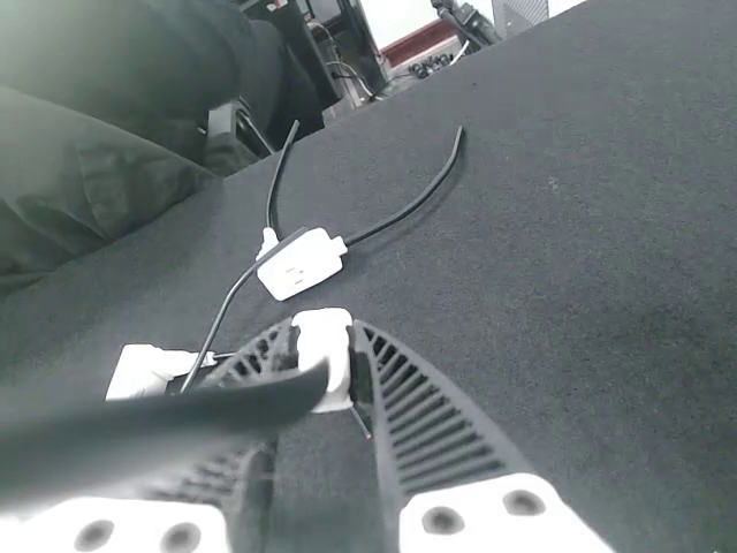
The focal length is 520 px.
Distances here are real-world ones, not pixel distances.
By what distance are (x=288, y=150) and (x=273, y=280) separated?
0.15m

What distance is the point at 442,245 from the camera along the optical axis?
1.020ft

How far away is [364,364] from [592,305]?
175 millimetres

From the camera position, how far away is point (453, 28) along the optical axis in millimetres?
1429

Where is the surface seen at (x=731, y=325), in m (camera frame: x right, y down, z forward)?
(0.158, 0.024, 0.224)

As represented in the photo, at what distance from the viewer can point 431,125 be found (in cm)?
37.7

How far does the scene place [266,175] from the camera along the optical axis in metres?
0.43

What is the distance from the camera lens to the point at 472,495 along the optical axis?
0.08 m

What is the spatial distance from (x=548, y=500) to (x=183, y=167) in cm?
43.7

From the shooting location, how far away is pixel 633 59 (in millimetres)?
332

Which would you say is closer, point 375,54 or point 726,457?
point 726,457

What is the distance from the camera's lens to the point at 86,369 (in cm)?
38.1

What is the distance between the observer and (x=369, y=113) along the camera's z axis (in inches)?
16.37

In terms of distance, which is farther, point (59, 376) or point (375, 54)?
point (375, 54)

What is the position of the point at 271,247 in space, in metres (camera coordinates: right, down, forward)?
(-0.061, -0.015, 0.352)

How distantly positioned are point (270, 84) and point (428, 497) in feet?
2.86

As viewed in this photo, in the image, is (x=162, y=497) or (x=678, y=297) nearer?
(x=162, y=497)

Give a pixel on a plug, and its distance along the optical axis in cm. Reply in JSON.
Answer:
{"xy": [324, 351], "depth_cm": 12.4}
